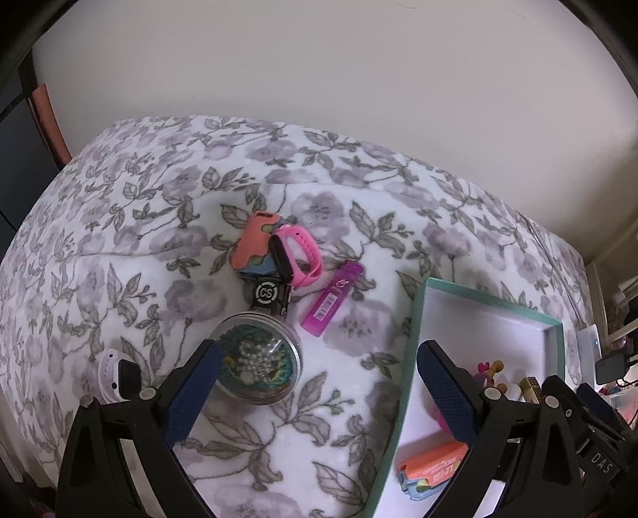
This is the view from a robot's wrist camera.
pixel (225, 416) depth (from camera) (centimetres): 16.8
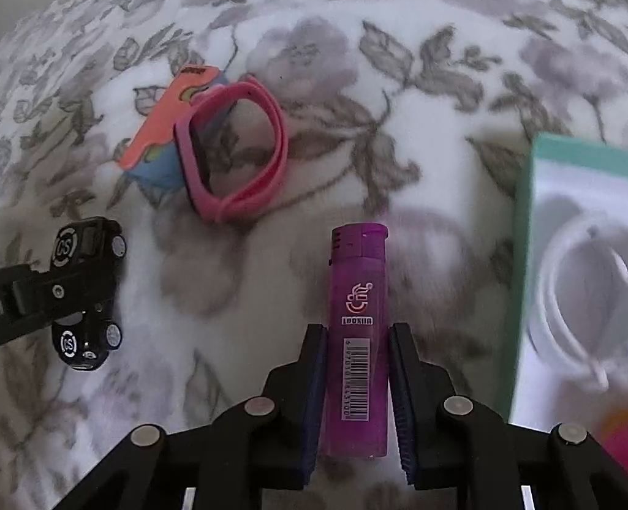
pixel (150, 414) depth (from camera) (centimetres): 14.3
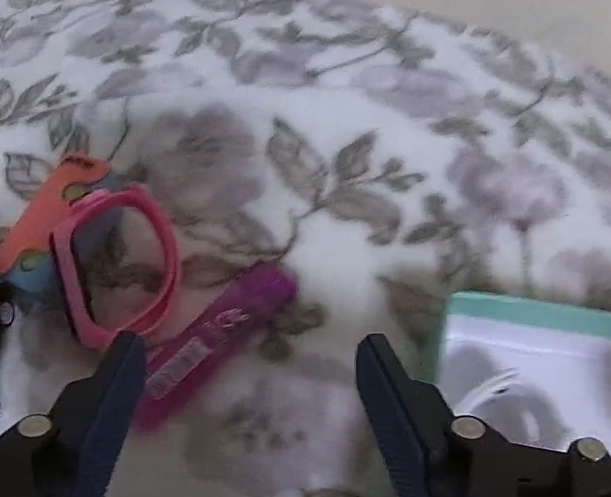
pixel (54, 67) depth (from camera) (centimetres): 25.3
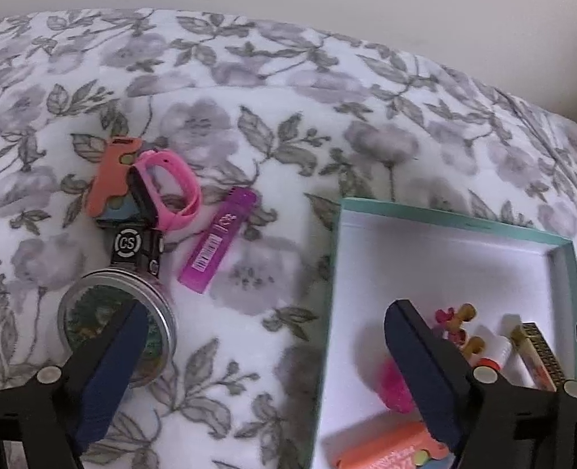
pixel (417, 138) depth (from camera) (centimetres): 29.7
